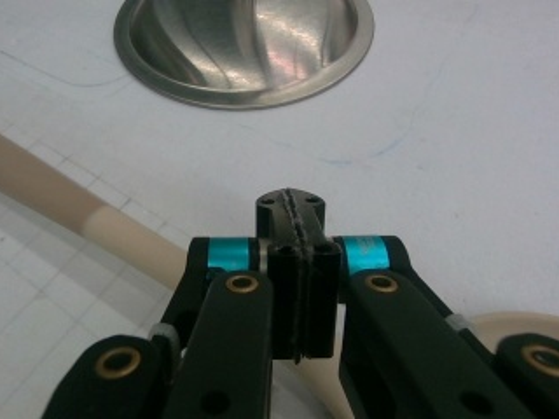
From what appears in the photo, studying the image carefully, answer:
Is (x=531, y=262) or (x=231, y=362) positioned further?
(x=531, y=262)

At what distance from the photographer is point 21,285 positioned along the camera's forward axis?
131mm

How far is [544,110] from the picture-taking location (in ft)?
0.62

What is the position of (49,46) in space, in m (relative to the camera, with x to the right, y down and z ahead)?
(-0.129, -0.092, 0.202)

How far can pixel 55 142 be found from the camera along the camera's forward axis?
16.6 centimetres

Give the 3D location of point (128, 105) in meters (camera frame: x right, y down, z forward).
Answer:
(-0.074, -0.051, 0.180)

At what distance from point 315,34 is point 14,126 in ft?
0.52

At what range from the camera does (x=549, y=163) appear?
172 mm

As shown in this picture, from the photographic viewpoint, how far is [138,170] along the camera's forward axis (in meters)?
0.16

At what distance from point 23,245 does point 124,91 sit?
0.09 m

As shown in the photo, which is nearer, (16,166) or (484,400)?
(484,400)

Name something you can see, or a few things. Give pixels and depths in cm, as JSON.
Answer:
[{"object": "white gridded desk", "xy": [489, 157], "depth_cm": 17.3}, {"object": "beige wooden spoon", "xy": [7, 170], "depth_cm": 14.5}]

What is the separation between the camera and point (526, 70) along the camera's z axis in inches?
8.05

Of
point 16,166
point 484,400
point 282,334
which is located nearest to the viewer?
point 484,400

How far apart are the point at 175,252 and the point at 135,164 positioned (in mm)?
52

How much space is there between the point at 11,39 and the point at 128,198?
0.460 ft

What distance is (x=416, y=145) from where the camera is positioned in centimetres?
17.4

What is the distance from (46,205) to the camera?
0.14 meters
